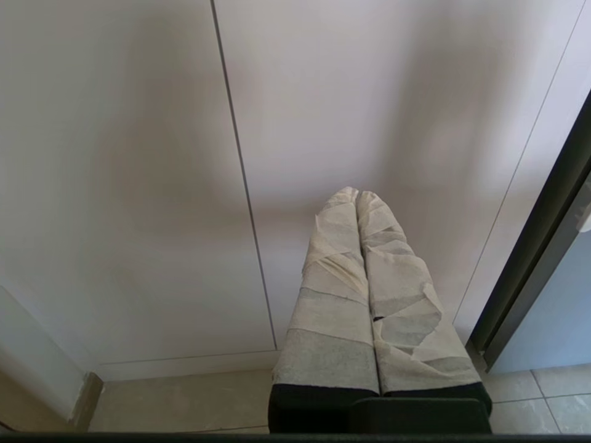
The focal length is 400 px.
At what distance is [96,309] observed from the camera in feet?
2.853

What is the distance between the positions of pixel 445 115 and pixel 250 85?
28.9 centimetres

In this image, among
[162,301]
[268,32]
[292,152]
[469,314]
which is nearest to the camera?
[268,32]

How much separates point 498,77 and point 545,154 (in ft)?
0.635

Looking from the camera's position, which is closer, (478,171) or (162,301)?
(478,171)

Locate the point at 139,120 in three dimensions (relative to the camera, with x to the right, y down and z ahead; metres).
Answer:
(-0.215, -0.140, 0.575)

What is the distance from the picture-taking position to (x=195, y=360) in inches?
41.79

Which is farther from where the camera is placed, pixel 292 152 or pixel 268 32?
pixel 292 152

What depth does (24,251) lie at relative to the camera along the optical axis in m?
0.731

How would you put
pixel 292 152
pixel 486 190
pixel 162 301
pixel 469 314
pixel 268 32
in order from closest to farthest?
pixel 268 32 < pixel 292 152 < pixel 486 190 < pixel 162 301 < pixel 469 314

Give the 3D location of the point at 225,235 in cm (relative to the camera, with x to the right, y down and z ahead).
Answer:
(-12.6, 2.5, 74.5)

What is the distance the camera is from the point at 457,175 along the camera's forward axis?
0.678 metres

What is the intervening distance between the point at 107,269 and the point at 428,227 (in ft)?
2.014

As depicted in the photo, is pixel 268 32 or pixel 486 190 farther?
pixel 486 190

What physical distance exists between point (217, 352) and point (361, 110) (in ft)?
2.428

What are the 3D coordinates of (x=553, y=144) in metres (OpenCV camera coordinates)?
(0.429, -0.128, 0.648)

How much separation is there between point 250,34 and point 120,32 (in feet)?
0.495

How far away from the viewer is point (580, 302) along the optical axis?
0.841 m

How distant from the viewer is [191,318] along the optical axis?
925 millimetres

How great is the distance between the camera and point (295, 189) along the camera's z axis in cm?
67.8

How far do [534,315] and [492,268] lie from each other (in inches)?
5.49

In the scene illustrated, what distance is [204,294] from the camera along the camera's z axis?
34.05 inches

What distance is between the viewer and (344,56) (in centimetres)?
52.5
